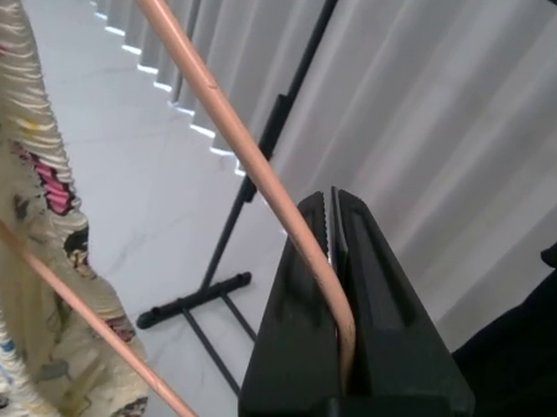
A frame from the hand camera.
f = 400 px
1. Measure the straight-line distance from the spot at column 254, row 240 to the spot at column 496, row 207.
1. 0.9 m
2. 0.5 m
1.
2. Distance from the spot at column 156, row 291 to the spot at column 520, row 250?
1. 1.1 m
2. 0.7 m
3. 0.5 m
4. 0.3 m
1.
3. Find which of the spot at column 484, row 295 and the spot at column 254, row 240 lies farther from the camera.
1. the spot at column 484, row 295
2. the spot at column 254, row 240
2.
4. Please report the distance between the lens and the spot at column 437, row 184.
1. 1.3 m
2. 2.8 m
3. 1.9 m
1.
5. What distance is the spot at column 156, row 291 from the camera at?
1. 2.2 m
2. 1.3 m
2.
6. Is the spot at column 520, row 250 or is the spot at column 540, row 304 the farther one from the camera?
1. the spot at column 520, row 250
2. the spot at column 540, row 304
1.
